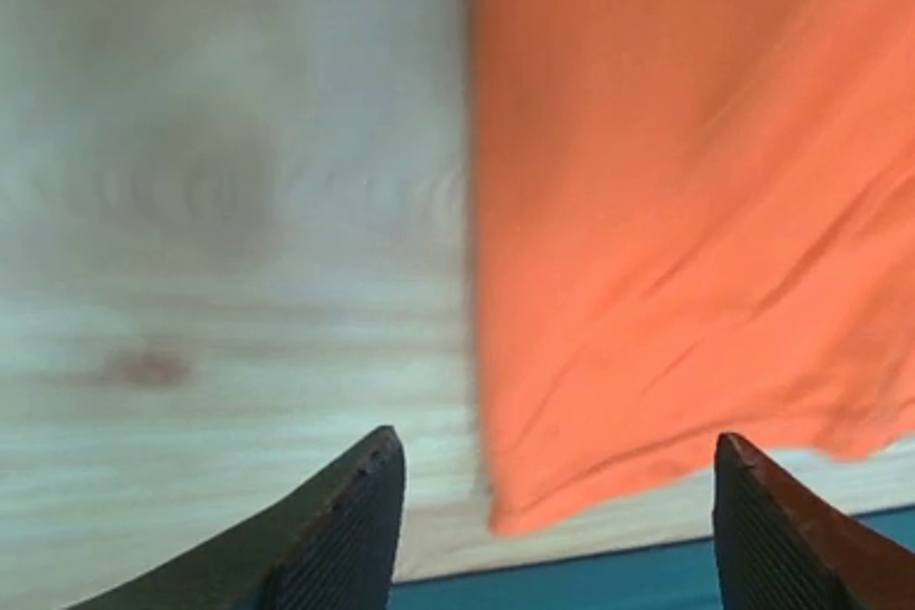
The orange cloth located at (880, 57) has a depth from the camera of 18.1 cm.
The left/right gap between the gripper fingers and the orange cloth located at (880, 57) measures 6.3 cm to the right.
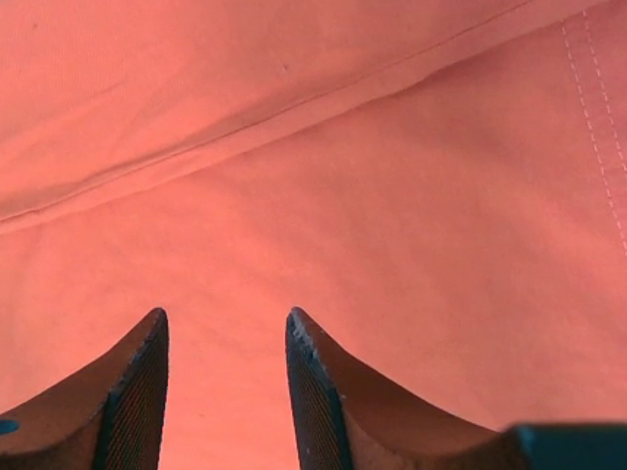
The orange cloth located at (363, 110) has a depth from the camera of 20.6 cm.
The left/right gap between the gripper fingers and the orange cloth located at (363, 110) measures 4.9 cm to the right.
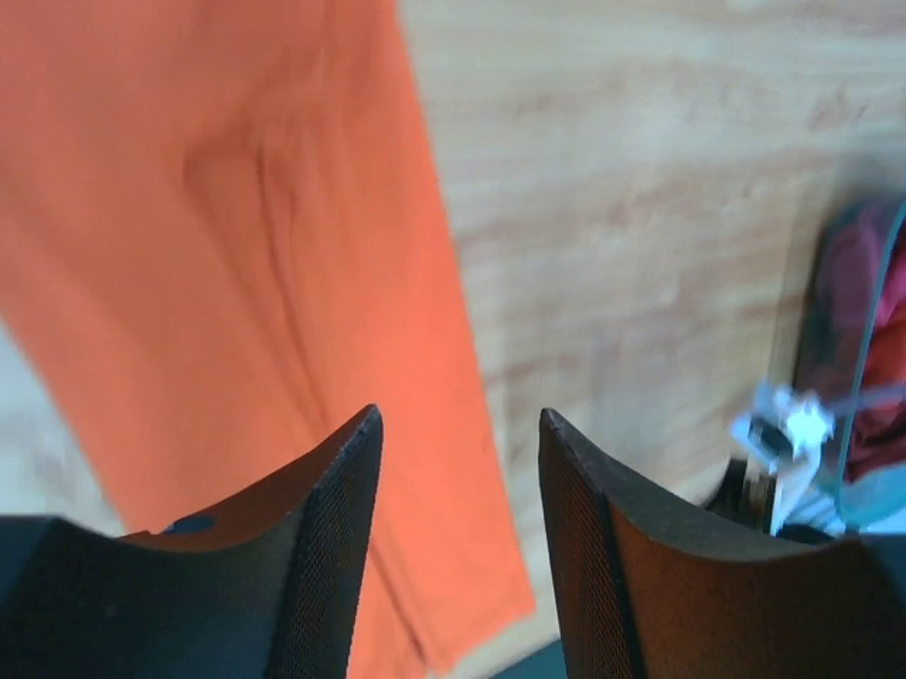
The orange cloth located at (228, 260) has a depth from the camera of 28.2 cm.
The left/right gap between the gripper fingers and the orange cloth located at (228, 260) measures 12.0 cm to the left.
